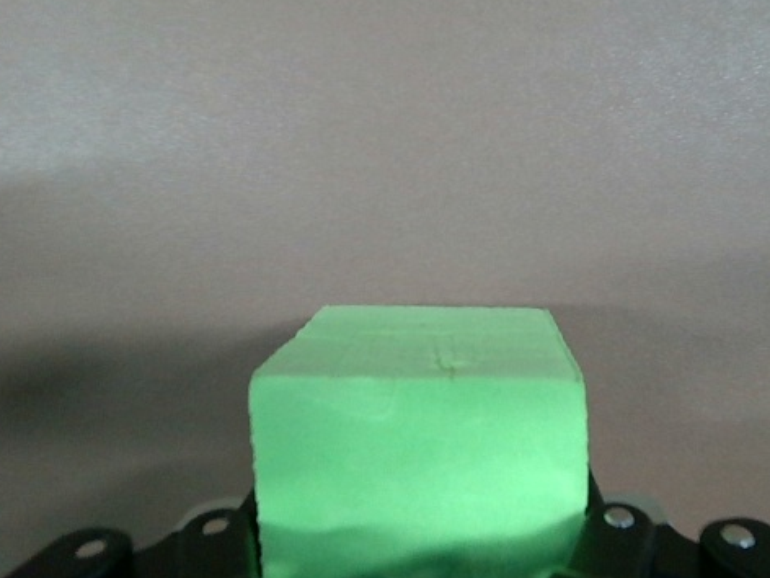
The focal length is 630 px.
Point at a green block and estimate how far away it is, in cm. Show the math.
Position in the image: (418, 433)
Edges: (255, 459), (586, 459)
Size in the image = 586 - 255 = 331 px
Real size: about 5.5 cm
Distance = focal length * real size / size in the image = 630 * 5.5 / 331 = 10.5 cm
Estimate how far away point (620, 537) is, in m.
0.107
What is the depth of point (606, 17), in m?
0.198
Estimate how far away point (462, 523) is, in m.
0.105
